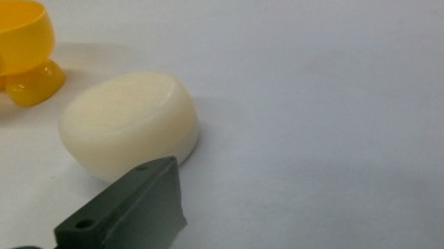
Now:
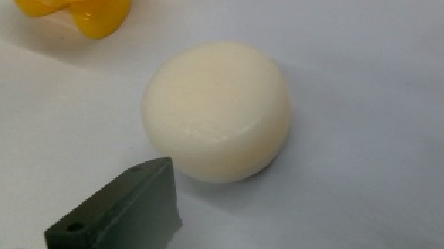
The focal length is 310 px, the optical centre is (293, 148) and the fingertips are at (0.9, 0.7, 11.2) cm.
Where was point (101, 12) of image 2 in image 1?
[35, 83]
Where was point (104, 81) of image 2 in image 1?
[31, 134]
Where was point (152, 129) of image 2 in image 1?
[69, 139]
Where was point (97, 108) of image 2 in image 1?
[20, 154]
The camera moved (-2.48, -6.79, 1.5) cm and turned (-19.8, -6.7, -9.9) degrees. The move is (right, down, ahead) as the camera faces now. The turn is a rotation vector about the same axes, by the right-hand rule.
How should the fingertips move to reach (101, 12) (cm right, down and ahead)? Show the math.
In image 1: (35, 83)
Lens distortion: small
Corrected for the turn = (35, 83) rotated by (19.8, 6.7, 9.9) degrees = (80, -77)
Shift in y = -77 - 12 = -89 px
Pixels from centre = -77 - 148 = -225 px
Depth = (focal length × move down - pixels from centre × move ahead) / shift = (310 × (-6.79) - (-225) × 1.5) / (-89) = (-2104.9 - (-337.5)) / (-89) = -1767.4 / (-89) = 19.9 cm
Right of the camera ≈ -12.5 cm
Down from the camera ≈ -8.8 cm
From the fingertips = (right, down, depth) - fingertips = (-12.5, -8.8, 19.9) - (0.9, 0.7, 11.2) = (-13.4, -9.5, 8.7) cm
Between the fingers? no
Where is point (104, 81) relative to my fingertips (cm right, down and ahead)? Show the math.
In image 1: (31, 134)
Lens distortion: small
Corrected for the turn = (31, 134) rotated by (19.8, 6.7, 9.9) degrees = (81, -17)
Shift in y = -17 - 81 = -98 px
Pixels from centre = -17 - 148 = -165 px
Depth = (focal length × move down - pixels from centre × move ahead) / shift = (310 × (-6.79) - (-165) × 1.5) / (-98) = (-2104.9 - (-247.5)) / (-98) = -1857.4 / (-98) = 19.0 cm
Right of the camera = (x - centre x) × depth / focal length = (104 - 293) × 19.0 / 310 = -11.6 cm
Down from the camera = (y - centre y) × depth / focal length = (81 - 148) × 19.0 / 310 = -4.1 cm
From the fingertips = (right, down, depth) - fingertips = (-11.6, -4.1, 19.0) - (0.9, 0.7, 11.2) = (-12.5, -4.8, 7.8) cm
Between the fingers? no
